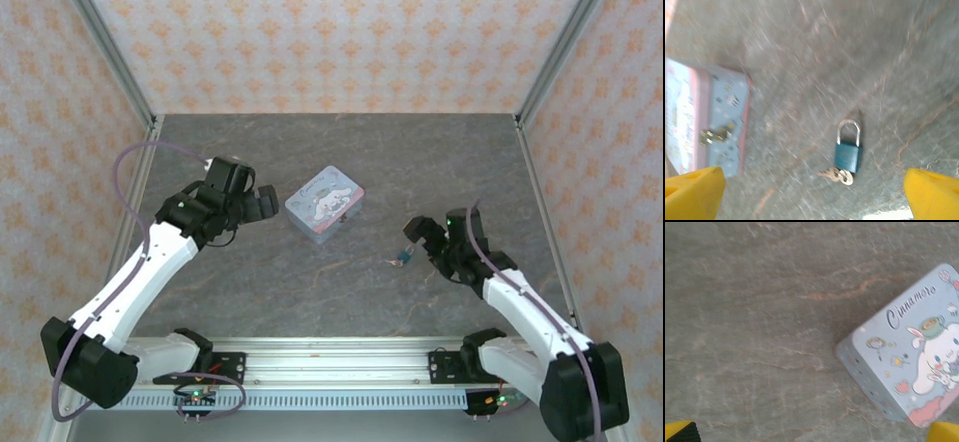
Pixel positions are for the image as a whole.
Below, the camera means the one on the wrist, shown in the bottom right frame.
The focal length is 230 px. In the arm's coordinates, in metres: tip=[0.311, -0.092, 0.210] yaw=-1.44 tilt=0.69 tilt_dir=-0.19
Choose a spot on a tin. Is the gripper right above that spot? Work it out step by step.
Tin: at (922, 344)
Spot straight below the gripper: (774, 406)
Offset right in the image ≈ 0.158 m
Offset up in the image ≈ 0.068 m
Image right, in the arm's axes = (cos(yaw), sin(yaw)) = (cos(-1.44), sin(-1.44)) = (0.130, -0.991)
Image up, in the arm's axes = (-sin(yaw), cos(yaw)) = (0.991, 0.130)
Move = offset right · image right + offset up · image up = 0.158 · (0.130, -0.991) + 0.068 · (0.991, 0.130) = (0.088, -0.148) m
New position = tip + move = (0.311, -0.092) + (0.088, -0.148) = (0.399, -0.240) m
Length of the move = √(0.088² + (-0.148)²) = 0.172 m
Lined up (within 0.02 m)? 0.172 ≥ 0.02, so no
